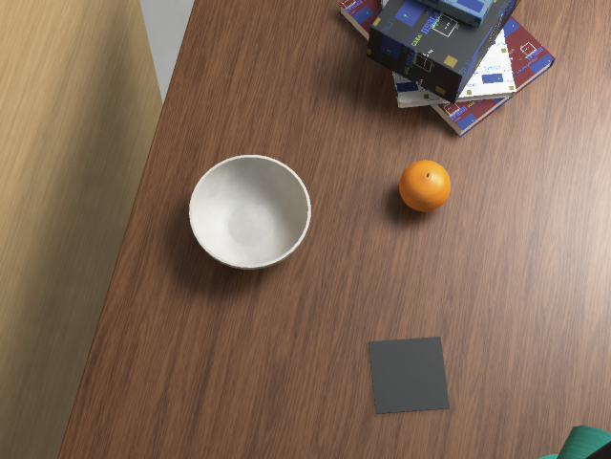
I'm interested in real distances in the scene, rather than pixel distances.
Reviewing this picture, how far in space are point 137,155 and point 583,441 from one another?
1.179 metres

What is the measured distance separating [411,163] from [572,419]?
1.116 ft

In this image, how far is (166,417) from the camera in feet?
3.994

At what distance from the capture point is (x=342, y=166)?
1329 mm

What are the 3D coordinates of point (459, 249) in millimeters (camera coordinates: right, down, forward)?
(181, 23, 1294)

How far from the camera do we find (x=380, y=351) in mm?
1246

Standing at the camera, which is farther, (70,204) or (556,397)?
(70,204)

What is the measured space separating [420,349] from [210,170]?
31.5 centimetres

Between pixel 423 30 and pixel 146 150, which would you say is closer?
pixel 423 30

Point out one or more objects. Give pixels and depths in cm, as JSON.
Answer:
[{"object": "tile", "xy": [409, 375], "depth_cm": 123.6}]

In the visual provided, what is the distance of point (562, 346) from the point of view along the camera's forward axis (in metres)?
1.253

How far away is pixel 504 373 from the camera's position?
1.241 m

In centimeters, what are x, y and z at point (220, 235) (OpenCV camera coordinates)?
(-10.0, 0.7, 128.8)

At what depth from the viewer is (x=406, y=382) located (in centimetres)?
123.3

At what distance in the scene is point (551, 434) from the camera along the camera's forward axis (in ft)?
3.993

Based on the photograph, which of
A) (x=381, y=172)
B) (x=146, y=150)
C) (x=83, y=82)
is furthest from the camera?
(x=146, y=150)

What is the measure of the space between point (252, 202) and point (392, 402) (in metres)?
0.287

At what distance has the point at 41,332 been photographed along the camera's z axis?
1636mm
